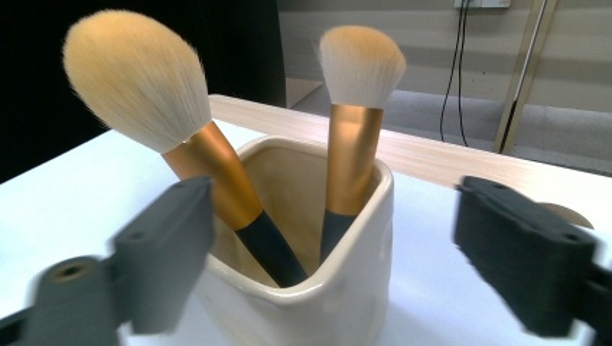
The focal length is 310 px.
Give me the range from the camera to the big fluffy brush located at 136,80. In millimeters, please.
103 mm
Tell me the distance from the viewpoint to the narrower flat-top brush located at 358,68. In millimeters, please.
122 mm
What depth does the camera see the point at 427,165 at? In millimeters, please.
337 mm
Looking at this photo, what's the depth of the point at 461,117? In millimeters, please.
1357 mm
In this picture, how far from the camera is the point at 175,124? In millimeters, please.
114 mm
